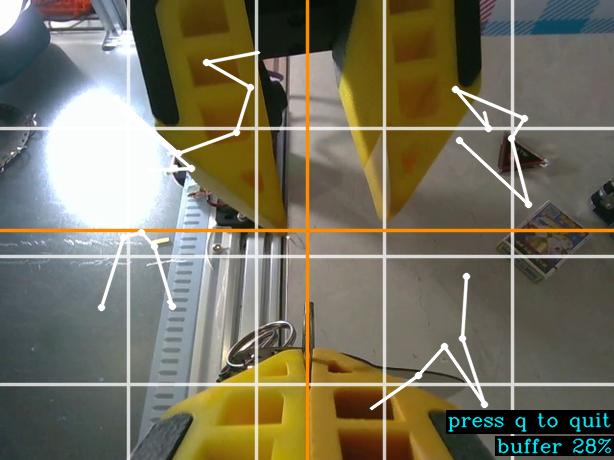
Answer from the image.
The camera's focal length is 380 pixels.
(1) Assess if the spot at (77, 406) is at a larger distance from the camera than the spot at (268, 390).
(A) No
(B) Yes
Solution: B
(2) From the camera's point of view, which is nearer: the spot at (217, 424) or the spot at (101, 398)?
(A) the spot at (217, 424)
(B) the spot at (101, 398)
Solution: A
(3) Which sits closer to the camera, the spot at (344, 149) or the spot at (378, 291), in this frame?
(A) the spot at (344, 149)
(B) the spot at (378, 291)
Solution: B
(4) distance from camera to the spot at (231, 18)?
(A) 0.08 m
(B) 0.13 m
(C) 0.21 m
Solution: A
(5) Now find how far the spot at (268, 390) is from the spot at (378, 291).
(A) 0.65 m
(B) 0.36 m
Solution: B
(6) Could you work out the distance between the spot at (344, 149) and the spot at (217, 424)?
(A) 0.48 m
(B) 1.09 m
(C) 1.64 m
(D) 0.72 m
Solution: A
